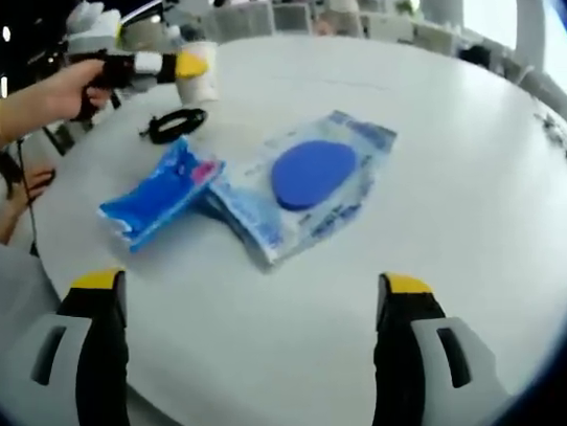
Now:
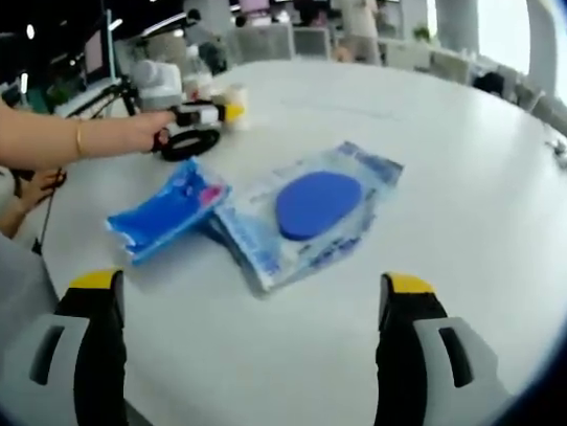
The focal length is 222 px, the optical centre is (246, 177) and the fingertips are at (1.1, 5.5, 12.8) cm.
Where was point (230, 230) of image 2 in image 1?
[228, 206]
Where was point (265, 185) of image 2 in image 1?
[258, 158]
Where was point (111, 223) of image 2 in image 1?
[104, 211]
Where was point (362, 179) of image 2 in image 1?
[356, 146]
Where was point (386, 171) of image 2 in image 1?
[380, 138]
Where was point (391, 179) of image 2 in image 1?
[386, 145]
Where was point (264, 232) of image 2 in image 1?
[262, 205]
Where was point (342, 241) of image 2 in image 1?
[342, 208]
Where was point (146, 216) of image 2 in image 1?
[140, 199]
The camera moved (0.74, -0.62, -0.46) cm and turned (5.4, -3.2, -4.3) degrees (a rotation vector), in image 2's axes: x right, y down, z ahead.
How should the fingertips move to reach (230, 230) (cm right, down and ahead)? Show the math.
In image 1: (228, 206)
Lens distortion: small
Without the rotation = (228, 206) rotated by (-5.4, 3.2, 4.3) degrees = (237, 226)
Disparity in x = 237 - 230 = 7 px, too small to triangulate
Depth by eye ≈ 20.3 cm
Right of the camera = (x - centre x) × depth / focal length = (230 - 246) × 20.3 / 222 = -1.5 cm
Down from the camera = (y - centre y) × depth / focal length = (230 - 177) × 20.3 / 222 = 4.8 cm
From the fingertips = (right, down, depth) - fingertips = (-1.5, 4.8, 20.3) - (1.1, 5.5, 12.8) = (-2.6, -0.7, 7.5) cm
Is that point where the fingertips would close? no
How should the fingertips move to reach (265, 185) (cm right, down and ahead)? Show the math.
In image 1: (258, 158)
Lens distortion: small
Without the rotation = (258, 158) rotated by (-5.4, 3.2, 4.3) degrees = (271, 180)
Disparity in x = 271 - 265 = 6 px, too small to triangulate
Depth by eye ≈ 26.7 cm
Right of the camera = (x - centre x) × depth / focal length = (265 - 246) × 26.7 / 222 = 2.3 cm
Down from the camera = (y - centre y) × depth / focal length = (185 - 177) × 26.7 / 222 = 1.0 cm
From the fingertips = (right, down, depth) - fingertips = (2.3, 1.0, 26.7) - (1.1, 5.5, 12.8) = (1.2, -4.5, 13.9) cm
Is that point where the fingertips would close? no
